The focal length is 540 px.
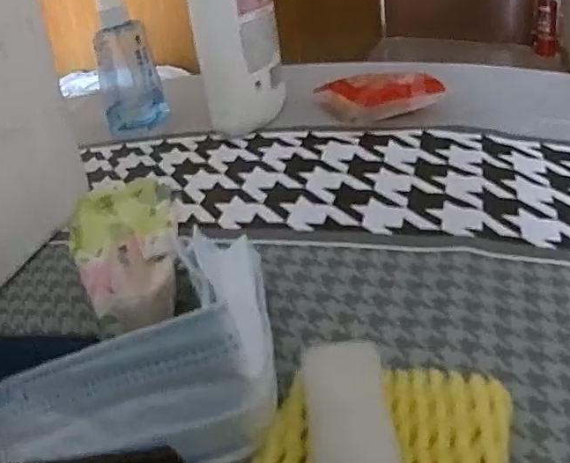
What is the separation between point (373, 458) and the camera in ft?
0.388

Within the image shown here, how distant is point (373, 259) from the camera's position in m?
0.220

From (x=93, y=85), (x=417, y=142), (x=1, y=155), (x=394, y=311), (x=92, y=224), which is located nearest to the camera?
(x=394, y=311)

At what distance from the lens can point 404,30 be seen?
357.2 centimetres

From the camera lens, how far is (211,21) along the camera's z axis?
0.317 meters

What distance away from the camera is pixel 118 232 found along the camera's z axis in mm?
207

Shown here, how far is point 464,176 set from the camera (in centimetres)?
26.9

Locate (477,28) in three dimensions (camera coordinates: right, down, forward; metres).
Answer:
(1.239, -1.465, 3.396)

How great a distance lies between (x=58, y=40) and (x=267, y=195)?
61.56 inches

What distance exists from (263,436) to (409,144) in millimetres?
216

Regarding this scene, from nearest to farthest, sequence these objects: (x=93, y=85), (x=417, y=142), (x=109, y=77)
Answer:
(x=417, y=142)
(x=109, y=77)
(x=93, y=85)

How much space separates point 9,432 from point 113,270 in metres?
0.071

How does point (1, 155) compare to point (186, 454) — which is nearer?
point (186, 454)

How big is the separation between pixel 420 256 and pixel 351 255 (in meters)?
0.029

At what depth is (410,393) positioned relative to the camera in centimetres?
14.1

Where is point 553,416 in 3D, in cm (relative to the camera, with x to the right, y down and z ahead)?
(8.0, 5.3, 14.0)

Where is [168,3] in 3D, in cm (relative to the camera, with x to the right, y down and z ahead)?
(-33.0, -64.2, 137.9)

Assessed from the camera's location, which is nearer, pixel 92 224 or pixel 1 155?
pixel 92 224

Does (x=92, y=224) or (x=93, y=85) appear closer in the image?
(x=92, y=224)

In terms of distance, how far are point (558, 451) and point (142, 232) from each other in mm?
165

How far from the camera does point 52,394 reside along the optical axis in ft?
0.459

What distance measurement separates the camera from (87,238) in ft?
0.687

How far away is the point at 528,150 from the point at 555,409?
19.2 cm
